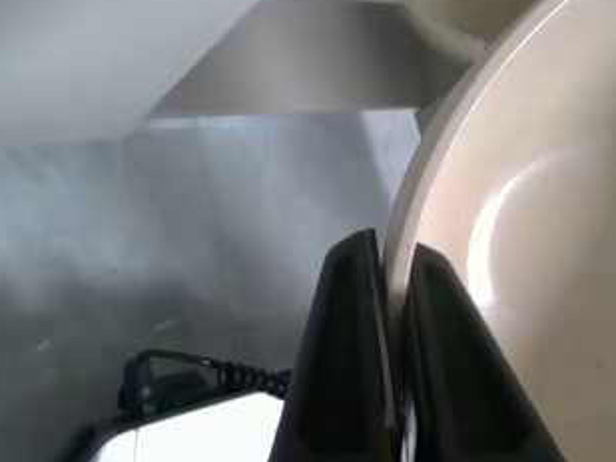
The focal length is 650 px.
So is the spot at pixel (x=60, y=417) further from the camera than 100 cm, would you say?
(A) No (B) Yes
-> (A)
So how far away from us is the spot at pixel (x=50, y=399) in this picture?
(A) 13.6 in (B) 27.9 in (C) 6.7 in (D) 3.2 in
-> (B)
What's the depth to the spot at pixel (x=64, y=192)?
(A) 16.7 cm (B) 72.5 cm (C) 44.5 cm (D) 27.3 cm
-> (B)
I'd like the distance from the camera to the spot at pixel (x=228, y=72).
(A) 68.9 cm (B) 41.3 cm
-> (A)
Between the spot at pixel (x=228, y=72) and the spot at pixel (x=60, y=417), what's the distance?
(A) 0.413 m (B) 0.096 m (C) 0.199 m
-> (A)
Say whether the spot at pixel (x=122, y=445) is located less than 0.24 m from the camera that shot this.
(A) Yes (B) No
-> (B)
